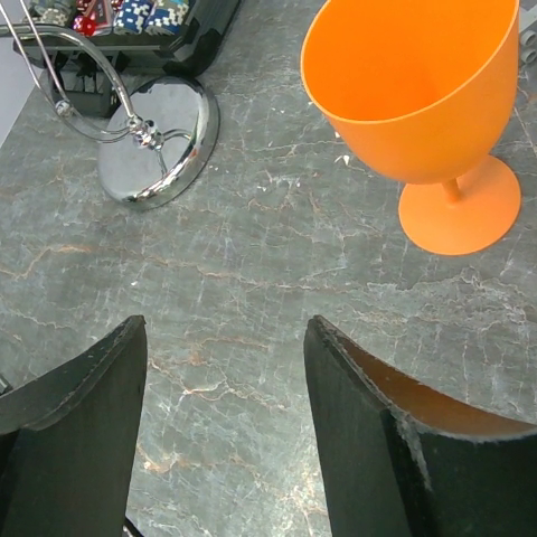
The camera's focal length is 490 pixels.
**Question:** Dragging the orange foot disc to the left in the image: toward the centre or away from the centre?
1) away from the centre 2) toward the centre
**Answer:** 2

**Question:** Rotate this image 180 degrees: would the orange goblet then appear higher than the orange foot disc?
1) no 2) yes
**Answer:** 1

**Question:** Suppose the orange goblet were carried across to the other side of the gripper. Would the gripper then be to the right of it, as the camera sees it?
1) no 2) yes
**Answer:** 2

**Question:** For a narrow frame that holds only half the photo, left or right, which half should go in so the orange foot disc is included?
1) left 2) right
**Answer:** 2

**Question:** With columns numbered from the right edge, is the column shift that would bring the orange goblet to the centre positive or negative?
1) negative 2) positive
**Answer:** 2

